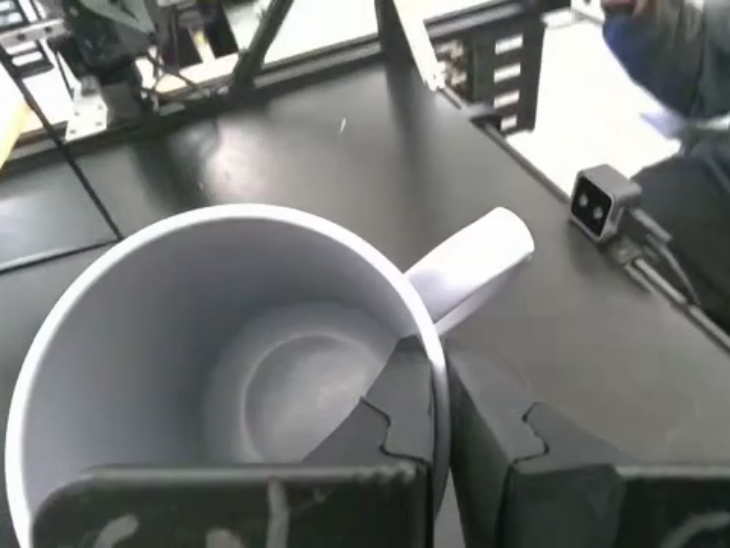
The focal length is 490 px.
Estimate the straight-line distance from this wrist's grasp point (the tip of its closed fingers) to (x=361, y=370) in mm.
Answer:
59

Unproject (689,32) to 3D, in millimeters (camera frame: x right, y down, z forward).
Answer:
(483, -359, 704)

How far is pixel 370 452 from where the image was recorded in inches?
2.35

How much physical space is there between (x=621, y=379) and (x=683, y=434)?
4.4 cm

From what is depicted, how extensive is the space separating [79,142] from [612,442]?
68.1 centimetres

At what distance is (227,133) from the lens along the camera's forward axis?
620mm

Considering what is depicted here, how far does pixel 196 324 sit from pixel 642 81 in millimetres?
868

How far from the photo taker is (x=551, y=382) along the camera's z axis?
0.994 ft

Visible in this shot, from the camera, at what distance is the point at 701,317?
0.315 meters

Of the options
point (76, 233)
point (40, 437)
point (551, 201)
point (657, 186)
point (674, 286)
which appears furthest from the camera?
point (657, 186)

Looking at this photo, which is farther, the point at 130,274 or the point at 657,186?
the point at 657,186

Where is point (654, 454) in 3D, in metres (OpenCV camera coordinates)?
(0.160, 0.100, 0.261)

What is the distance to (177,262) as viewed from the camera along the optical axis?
12.7cm

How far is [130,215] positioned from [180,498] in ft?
1.816

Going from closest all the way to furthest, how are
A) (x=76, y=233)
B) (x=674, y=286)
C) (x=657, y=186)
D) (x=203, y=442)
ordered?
(x=203, y=442) → (x=674, y=286) → (x=76, y=233) → (x=657, y=186)

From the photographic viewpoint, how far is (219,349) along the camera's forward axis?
0.164 meters

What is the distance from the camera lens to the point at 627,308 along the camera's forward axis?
330 millimetres

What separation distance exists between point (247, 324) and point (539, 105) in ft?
2.662

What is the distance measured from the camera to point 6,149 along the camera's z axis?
0.371m

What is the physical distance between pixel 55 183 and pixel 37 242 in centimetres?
11.9

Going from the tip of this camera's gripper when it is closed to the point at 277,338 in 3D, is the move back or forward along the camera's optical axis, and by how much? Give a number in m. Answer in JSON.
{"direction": "forward", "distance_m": 0.062}

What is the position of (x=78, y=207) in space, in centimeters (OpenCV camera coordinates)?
(-32.2, -7.4, 56.8)

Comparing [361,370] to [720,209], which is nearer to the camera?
[361,370]

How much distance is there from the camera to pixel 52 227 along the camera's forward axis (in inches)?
21.61

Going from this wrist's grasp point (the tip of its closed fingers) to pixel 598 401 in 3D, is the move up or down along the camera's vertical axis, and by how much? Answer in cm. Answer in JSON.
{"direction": "down", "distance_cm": 5.7}

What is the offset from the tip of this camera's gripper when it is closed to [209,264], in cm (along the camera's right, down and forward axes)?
(-5.7, -2.3, 2.5)

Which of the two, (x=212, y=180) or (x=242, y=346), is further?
(x=212, y=180)
